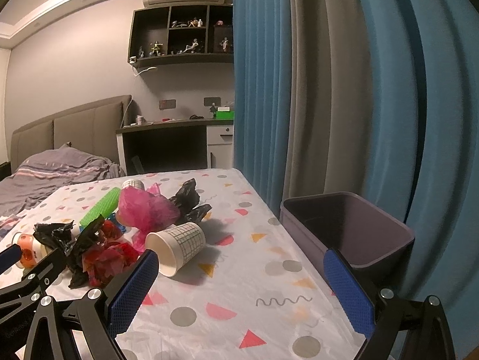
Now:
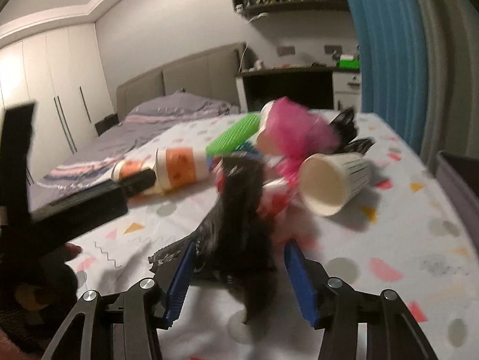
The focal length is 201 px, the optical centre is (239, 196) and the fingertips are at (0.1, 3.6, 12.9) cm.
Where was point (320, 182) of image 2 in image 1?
[159, 252]
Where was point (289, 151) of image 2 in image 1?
[138, 226]
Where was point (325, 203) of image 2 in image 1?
[167, 266]
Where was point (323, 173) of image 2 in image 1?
[160, 245]
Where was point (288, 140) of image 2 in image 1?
[135, 219]
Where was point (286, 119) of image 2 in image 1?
[132, 202]
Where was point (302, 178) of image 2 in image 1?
[147, 249]
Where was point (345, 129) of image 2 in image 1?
[186, 200]
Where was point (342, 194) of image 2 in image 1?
[175, 260]
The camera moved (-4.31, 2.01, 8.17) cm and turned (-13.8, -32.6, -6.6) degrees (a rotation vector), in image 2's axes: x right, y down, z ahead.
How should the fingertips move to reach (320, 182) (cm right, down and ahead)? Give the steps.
Same point in image 1: (159, 252)
Lens distortion: too large to triangulate
Estimated depth ~ 19.9 cm
Right of the camera ~ 8.5 cm
Down from the camera ~ -1.5 cm
From the fingertips = (right, down, depth) - fingertips = (8.5, -1.5, 19.9) - (0.1, 3.6, 12.9) = (8.4, -5.1, 7.0) cm
Between the fingers? no
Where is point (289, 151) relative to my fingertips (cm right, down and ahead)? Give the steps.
Same point in image 1: (138, 226)
Lens distortion: too large to triangulate
Estimated depth ~ 23.3 cm
Right of the camera ~ 6.0 cm
Down from the camera ~ -5.4 cm
From the fingertips = (right, down, depth) - fingertips = (6.0, -5.4, 23.3) - (0.1, 3.6, 12.9) = (5.9, -9.0, 10.4) cm
Between the fingers? no
